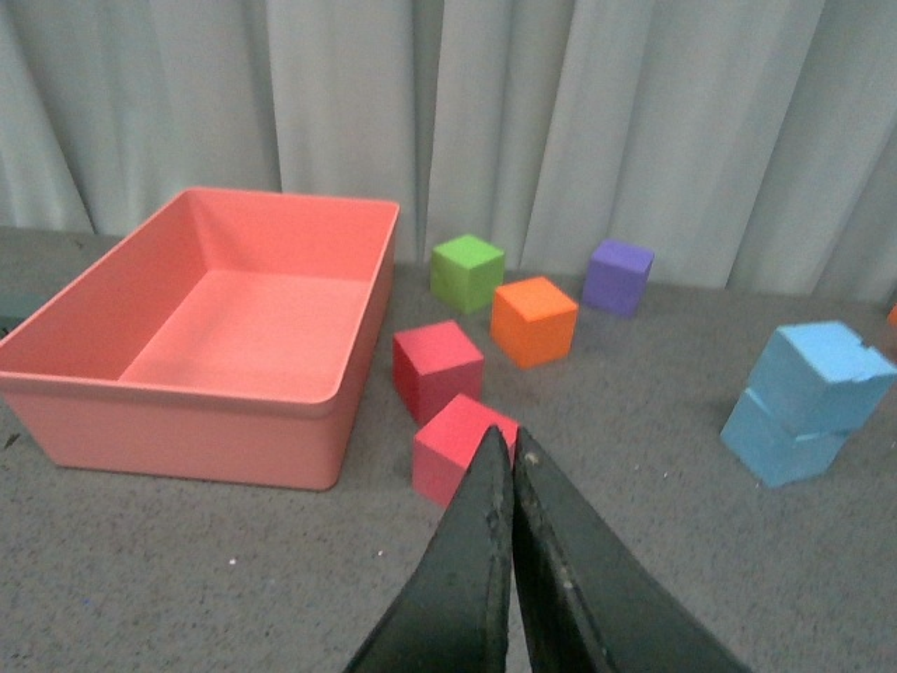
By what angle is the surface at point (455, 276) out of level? approx. 90 deg
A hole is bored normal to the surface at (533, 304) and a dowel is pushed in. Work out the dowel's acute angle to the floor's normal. approx. 0 deg
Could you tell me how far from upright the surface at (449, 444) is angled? approx. 88 deg
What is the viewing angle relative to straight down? approx. 55 deg
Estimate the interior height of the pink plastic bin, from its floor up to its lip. approx. 10.0cm
